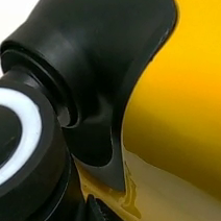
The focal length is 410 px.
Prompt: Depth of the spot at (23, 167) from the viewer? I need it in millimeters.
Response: It's 103 millimeters away.

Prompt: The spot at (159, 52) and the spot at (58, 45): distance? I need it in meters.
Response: Around 0.036 meters, point to point.

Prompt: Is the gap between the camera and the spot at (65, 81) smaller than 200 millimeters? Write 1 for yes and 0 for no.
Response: 1

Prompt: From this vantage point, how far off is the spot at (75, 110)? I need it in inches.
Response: The depth is 6.1 inches.

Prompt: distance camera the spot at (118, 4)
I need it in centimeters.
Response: Depth: 15.0 centimeters.

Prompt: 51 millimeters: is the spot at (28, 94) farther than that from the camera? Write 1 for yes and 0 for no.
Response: 1

